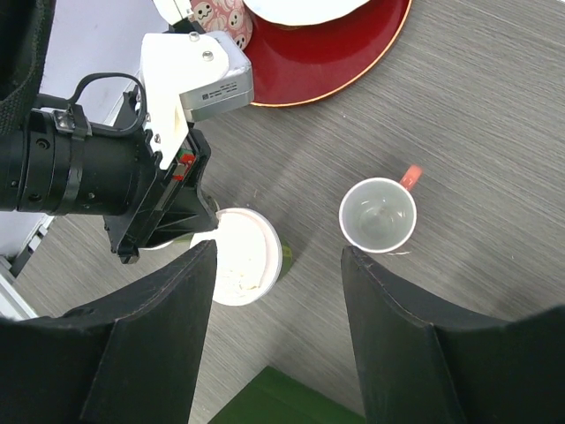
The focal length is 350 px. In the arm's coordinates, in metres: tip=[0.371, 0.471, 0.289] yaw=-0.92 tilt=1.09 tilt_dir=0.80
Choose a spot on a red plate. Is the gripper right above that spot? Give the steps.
Red plate: at (327, 53)
Where the gripper would land: (341, 270)
Error right in the picture: about -0.009 m
Error up in the picture: about 0.269 m
Picture right, in the arm's axes = (cos(yaw), sin(yaw)) = (cos(-0.92), sin(-0.92)) = (0.606, -0.796)
Picture up, in the arm's axes = (-sin(yaw), cos(yaw)) = (0.796, 0.606)
Move = error right * picture right + error up * picture up = -0.009 * (0.606, -0.796) + 0.269 * (0.796, 0.606) = (0.209, 0.170) m
New position = tip + move = (0.371, 0.471) + (0.209, 0.170) = (0.580, 0.641) m
Distance to move = sqrt(0.209^2 + 0.170^2) = 0.269 m
Lined up (within 0.02 m)? 0.269 >= 0.02, so no
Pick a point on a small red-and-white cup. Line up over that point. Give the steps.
Small red-and-white cup: at (379, 214)
Where the gripper would land: (341, 270)
Error right in the picture: about 0.045 m
Error up in the picture: about 0.062 m
Picture right, in the arm's axes = (cos(yaw), sin(yaw)) = (cos(-0.92), sin(-0.92)) = (0.606, -0.796)
Picture up, in the arm's axes = (-sin(yaw), cos(yaw)) = (0.796, 0.606)
Move = error right * picture right + error up * picture up = 0.045 * (0.606, -0.796) + 0.062 * (0.796, 0.606) = (0.077, 0.002) m
New position = tip + move = (0.371, 0.471) + (0.077, 0.002) = (0.448, 0.473) m
Distance to move = sqrt(0.077^2 + 0.002^2) = 0.077 m
Lined up before moving (within 0.02 m)? 0.077 >= 0.02, so no
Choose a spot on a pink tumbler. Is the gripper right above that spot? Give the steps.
Pink tumbler: at (215, 18)
Where the gripper would land: (341, 270)
Error right in the picture: about -0.124 m
Error up in the picture: about 0.279 m
Picture right, in the arm's axes = (cos(yaw), sin(yaw)) = (cos(-0.92), sin(-0.92)) = (0.606, -0.796)
Picture up, in the arm's axes = (-sin(yaw), cos(yaw)) = (0.796, 0.606)
Move = error right * picture right + error up * picture up = -0.124 * (0.606, -0.796) + 0.279 * (0.796, 0.606) = (0.147, 0.268) m
New position = tip + move = (0.371, 0.471) + (0.147, 0.268) = (0.518, 0.739) m
Distance to move = sqrt(0.147^2 + 0.268^2) = 0.306 m
Lined up (within 0.02 m)? 0.306 >= 0.02, so no
